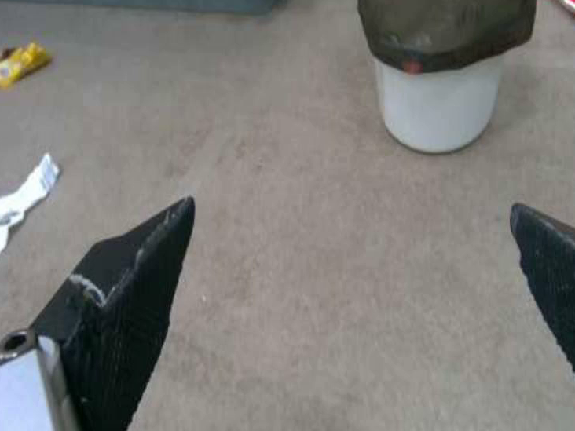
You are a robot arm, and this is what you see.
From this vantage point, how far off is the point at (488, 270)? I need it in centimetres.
50.5 centimetres
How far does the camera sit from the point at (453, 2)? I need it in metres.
0.460 metres
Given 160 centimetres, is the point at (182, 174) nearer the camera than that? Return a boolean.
true
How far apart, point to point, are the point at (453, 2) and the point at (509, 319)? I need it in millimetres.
301 millimetres
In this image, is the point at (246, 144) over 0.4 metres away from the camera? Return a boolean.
true
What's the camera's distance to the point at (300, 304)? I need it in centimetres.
54.2 centimetres
